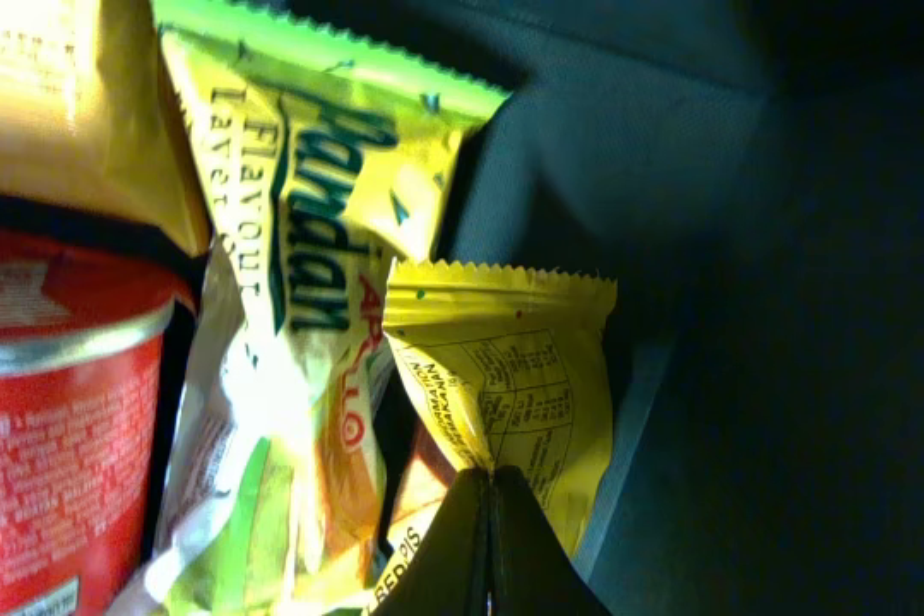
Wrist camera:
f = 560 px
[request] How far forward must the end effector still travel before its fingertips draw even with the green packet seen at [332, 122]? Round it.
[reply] 2 centimetres along the approach axis.
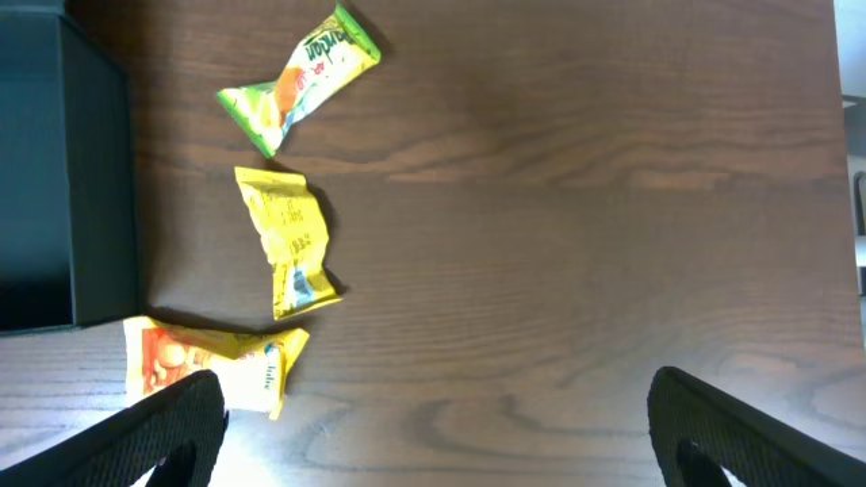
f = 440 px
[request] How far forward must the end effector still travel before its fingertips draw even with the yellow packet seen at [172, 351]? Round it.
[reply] 16 centimetres along the approach axis.
